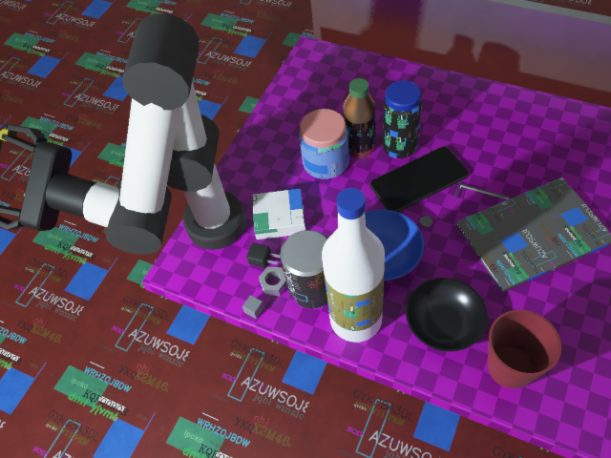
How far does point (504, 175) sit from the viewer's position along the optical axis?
39.75 inches

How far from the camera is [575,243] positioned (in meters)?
0.919

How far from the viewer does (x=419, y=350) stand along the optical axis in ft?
2.822

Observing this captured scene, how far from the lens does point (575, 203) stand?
0.957m

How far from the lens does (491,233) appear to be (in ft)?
3.090

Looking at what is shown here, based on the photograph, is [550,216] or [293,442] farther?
[293,442]

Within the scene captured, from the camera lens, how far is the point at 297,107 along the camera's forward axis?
113.4 cm

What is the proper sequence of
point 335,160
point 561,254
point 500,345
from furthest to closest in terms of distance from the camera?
point 335,160 > point 561,254 > point 500,345

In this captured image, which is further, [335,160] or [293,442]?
[293,442]

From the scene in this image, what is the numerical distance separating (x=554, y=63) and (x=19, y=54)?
2090 mm

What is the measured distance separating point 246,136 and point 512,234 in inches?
19.22

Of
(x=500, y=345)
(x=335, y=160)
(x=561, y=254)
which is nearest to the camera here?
(x=500, y=345)

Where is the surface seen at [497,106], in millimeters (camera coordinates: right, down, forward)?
(344, -220, 1092)

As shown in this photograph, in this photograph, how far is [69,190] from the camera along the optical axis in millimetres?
840

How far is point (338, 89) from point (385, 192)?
0.854 feet

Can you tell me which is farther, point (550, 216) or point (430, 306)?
point (550, 216)

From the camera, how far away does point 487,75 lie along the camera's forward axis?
4.017ft

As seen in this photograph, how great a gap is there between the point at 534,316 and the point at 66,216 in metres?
1.604

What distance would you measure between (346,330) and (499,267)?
255 mm

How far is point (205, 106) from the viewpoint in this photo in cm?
218.0

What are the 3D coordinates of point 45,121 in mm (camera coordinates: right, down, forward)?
(-942, -389, 2210)

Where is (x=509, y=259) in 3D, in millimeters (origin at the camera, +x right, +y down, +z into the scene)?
(306, 45, 915)

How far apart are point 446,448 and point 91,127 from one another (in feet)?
5.194
